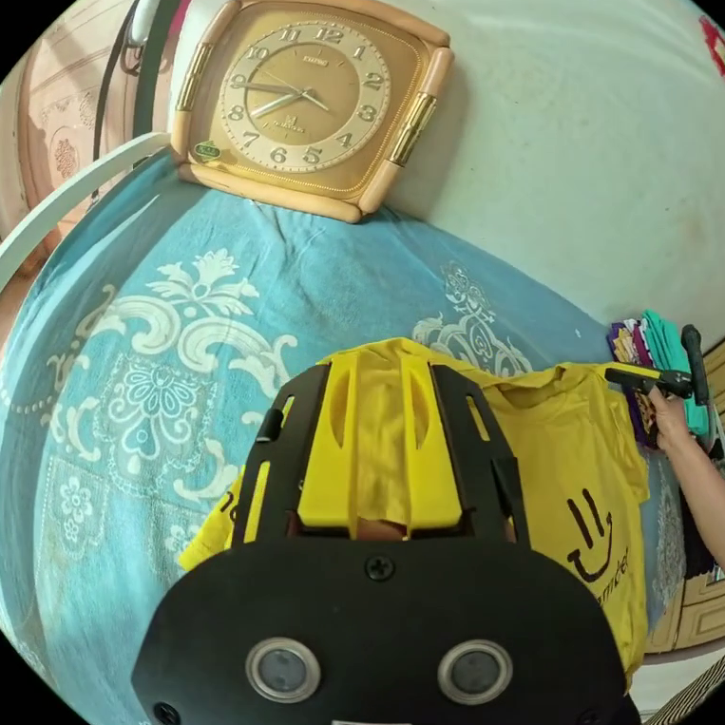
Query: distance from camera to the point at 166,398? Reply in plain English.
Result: The camera is 23.0 cm from the point at 166,398.
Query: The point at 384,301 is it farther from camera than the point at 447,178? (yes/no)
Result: No.
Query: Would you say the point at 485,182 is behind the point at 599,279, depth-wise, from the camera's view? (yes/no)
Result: No.
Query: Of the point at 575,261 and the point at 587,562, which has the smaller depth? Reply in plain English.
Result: The point at 587,562 is nearer the lens.
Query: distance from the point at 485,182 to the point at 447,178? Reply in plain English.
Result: approx 8.9 cm
